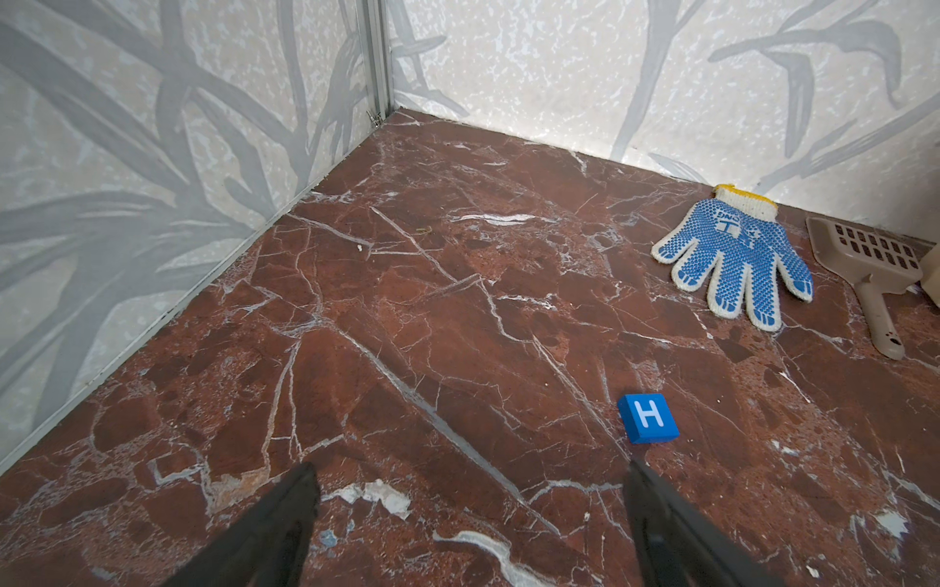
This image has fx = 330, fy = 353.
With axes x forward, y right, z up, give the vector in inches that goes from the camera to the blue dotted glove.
(15.1, 12.0, 2.4)
